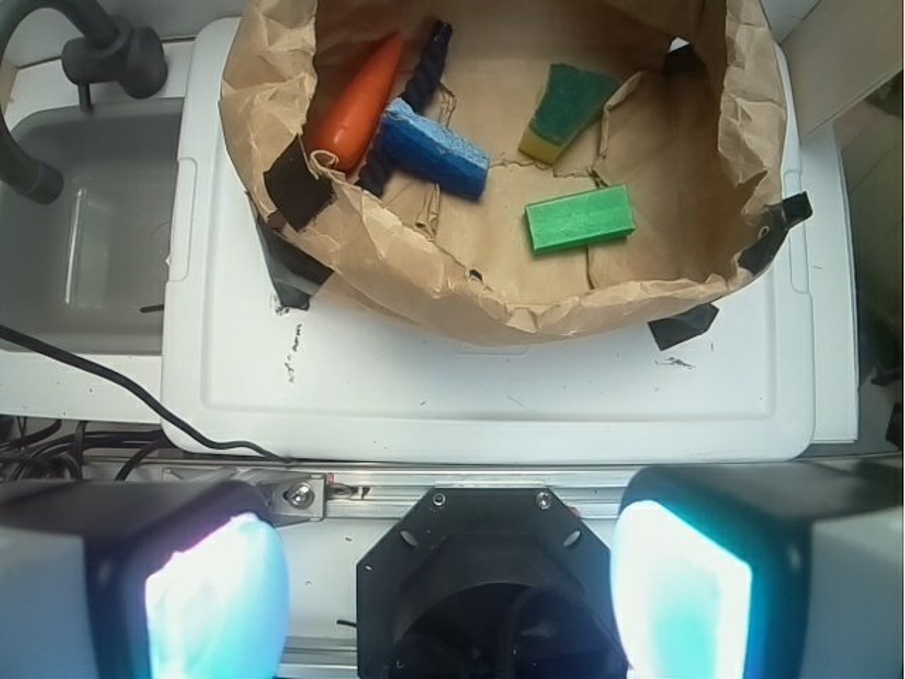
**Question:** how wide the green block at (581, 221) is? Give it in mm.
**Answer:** 31 mm

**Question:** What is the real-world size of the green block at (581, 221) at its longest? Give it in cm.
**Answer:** 6.1 cm

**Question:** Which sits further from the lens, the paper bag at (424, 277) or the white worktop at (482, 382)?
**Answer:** the white worktop

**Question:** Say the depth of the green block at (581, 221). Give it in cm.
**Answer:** 27.2 cm

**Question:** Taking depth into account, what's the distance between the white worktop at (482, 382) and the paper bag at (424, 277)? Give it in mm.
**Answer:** 127 mm

